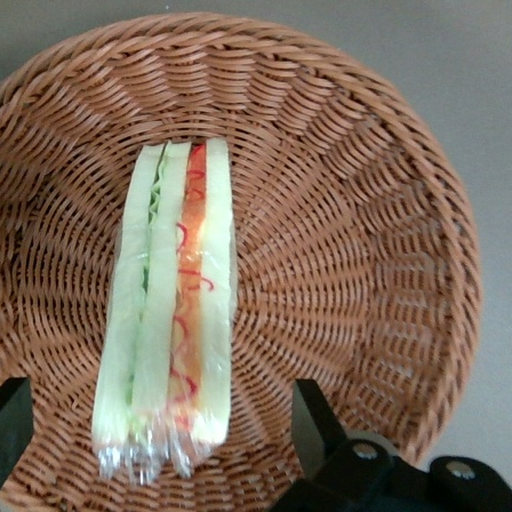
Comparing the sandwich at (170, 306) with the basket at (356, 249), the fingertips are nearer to the sandwich.
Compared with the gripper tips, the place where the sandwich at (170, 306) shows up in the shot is higher.
